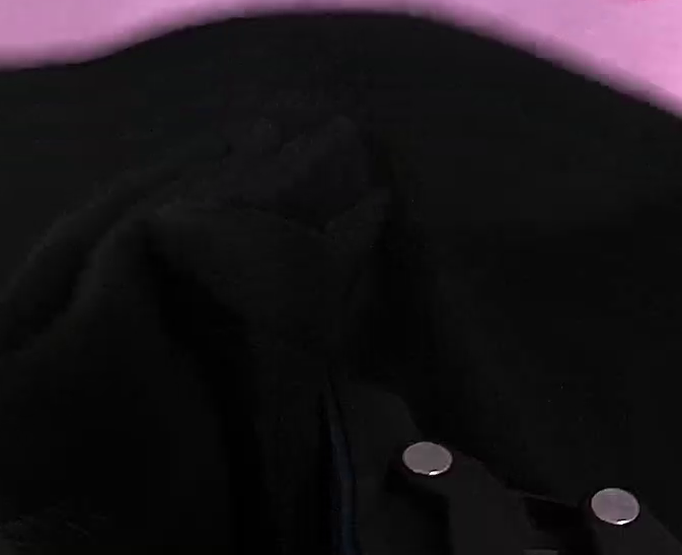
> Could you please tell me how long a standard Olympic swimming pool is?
A standard Olympic swimming pool is 50 metres long.
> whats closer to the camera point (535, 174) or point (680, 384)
From the camera's viewpoint, the closer of point (535, 174) and point (680, 384) is point (680, 384).
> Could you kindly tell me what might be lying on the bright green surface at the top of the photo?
The surface is pink, not green; dark fabric lies on it.
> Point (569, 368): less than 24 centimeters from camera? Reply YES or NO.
YES
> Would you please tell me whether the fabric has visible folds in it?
Yes, the fabric has visible folds.
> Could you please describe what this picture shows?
A dark, rumpled piece of fabric, possibly a garment, lies on a pink surface, with parts of what looks like a black gripper bearing round silvery discs at the lower right.
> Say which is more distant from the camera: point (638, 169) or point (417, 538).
Between point (638, 169) and point (417, 538), the object deeper in the scene is point (638, 169).
